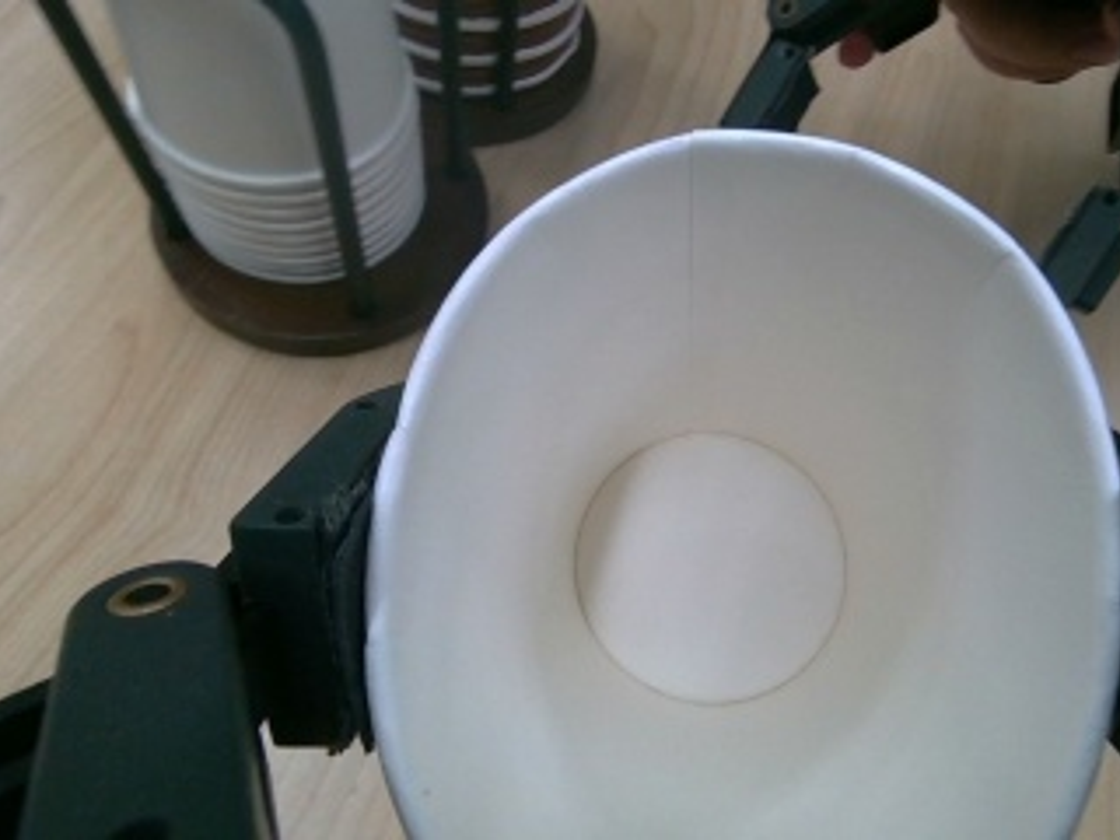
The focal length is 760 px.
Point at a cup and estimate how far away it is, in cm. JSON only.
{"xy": [722, 526], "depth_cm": 13.4}
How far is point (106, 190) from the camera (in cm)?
25.4
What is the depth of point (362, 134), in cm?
20.2
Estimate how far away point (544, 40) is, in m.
0.27
